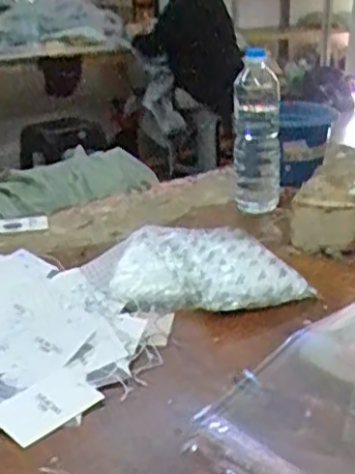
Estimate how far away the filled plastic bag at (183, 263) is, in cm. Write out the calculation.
Endpoints: (82, 270), (297, 271)
Real span ≈ 28.8 cm
Span in pixels = sqrt((297 - 82)^2 + (271 - 270)^2) = 215 px
Focal length ≈ 670 px
Depth = focal length * real span / span in pixels = 670 * 28.8 / 215 = 89.7 cm
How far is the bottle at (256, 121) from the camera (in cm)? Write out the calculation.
Endpoints: (257, 47), (256, 214)
Real span ≈ 27.8 cm
Span in pixels = sqrt((257 - 256)^2 + (214 - 47)^2) = 167 px
Depth = focal length * real span / span in pixels = 670 * 27.8 / 167 = 111.5 cm
